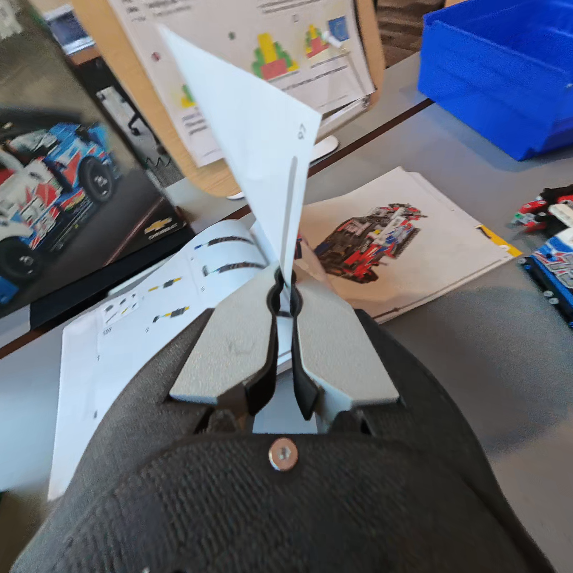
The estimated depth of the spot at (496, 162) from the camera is 13.3 inches.
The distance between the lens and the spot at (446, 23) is 15.7 inches.
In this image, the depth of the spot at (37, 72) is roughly 8.2 inches.
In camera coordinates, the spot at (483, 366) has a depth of 8.5 inches.
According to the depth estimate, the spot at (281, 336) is 8.4 inches from the camera.
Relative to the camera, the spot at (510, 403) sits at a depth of 7.8 inches.
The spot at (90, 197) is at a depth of 11.6 inches.
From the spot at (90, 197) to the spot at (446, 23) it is 24.0 inches.
